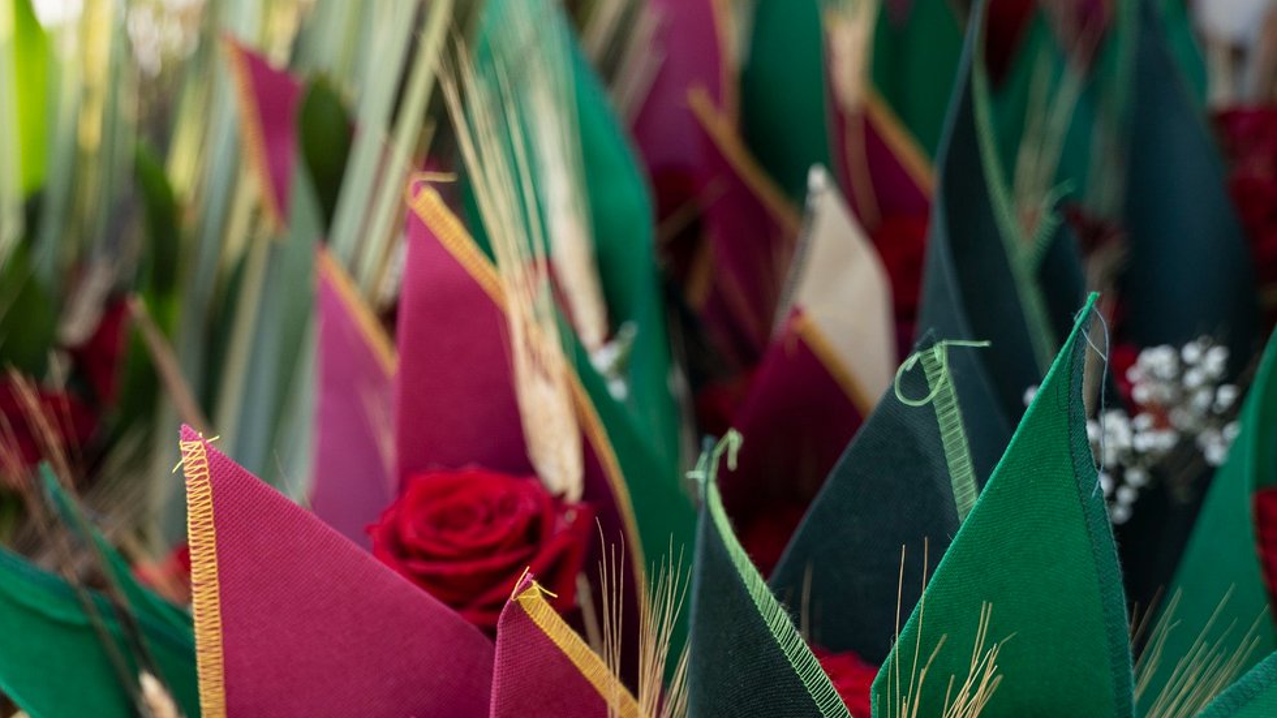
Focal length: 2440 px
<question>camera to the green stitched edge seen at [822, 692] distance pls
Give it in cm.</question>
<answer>About 51.5 cm.</answer>
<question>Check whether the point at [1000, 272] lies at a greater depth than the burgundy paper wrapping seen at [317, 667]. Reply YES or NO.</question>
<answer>YES</answer>
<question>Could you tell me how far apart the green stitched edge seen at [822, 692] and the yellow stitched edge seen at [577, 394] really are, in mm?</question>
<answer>Estimated: 165 mm.</answer>
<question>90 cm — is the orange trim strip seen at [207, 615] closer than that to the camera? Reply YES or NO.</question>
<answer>YES</answer>
